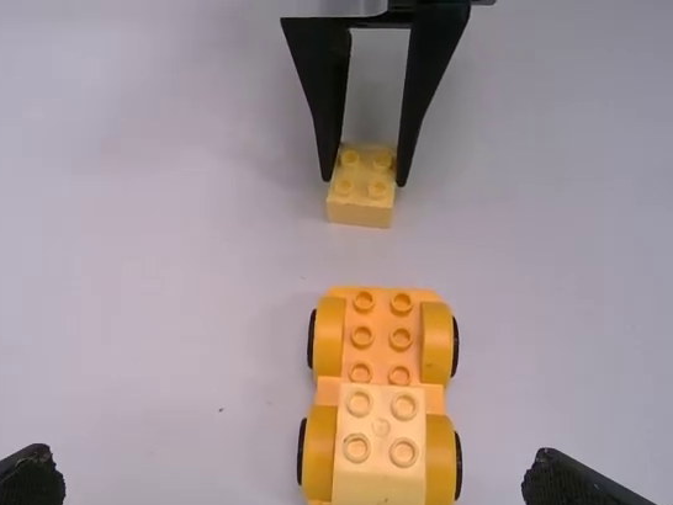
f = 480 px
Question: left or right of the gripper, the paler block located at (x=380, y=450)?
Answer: The answer is right.

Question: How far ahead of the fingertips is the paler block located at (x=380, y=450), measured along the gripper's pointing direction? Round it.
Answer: Around 6 cm to go.

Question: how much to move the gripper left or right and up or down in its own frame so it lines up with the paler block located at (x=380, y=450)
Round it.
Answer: It's 3 cm to the right and 5 cm down.

